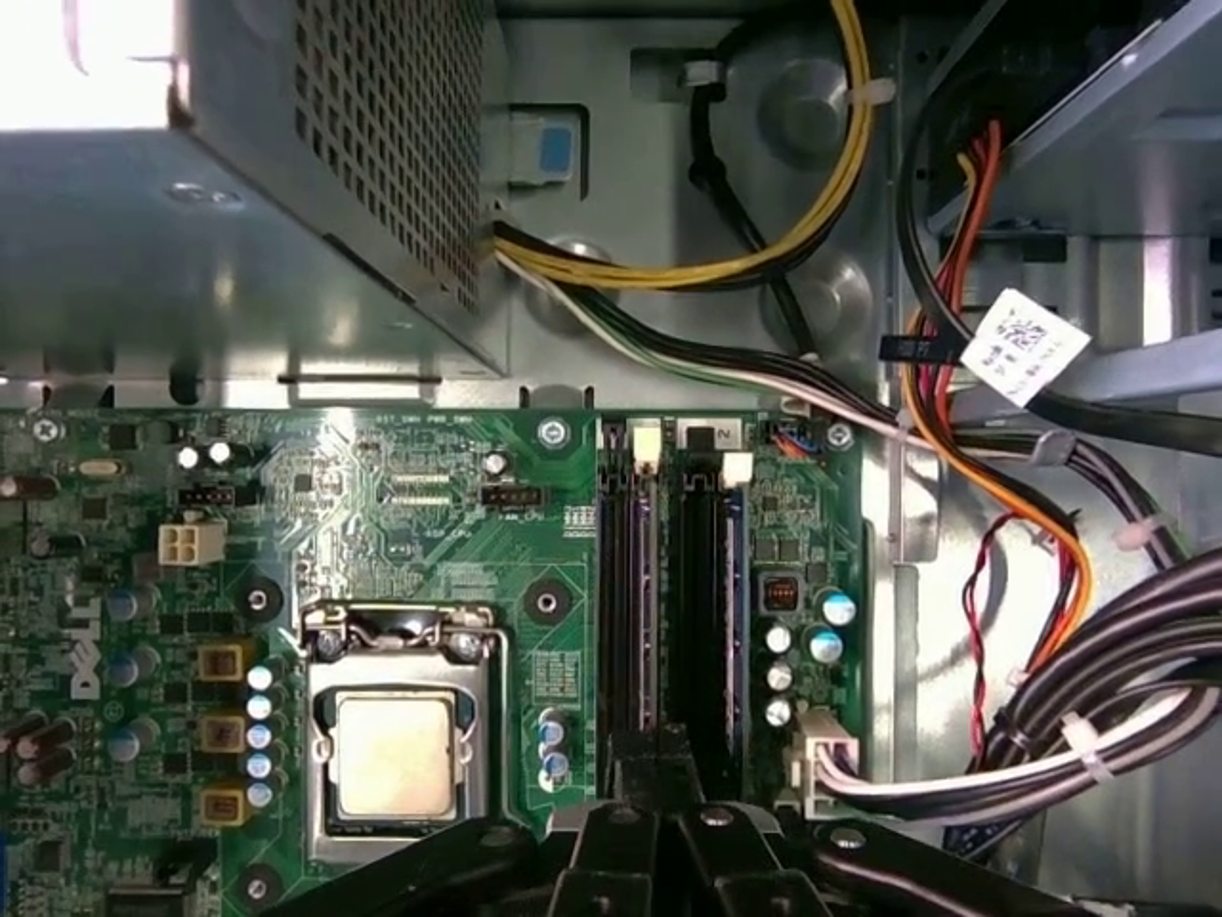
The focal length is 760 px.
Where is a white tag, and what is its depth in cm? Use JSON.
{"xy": [1022, 348], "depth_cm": 11.2}
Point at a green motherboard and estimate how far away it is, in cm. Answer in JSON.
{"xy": [556, 518], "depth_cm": 19.3}
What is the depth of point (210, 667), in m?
0.188
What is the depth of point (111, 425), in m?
0.196
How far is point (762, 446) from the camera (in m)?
0.191
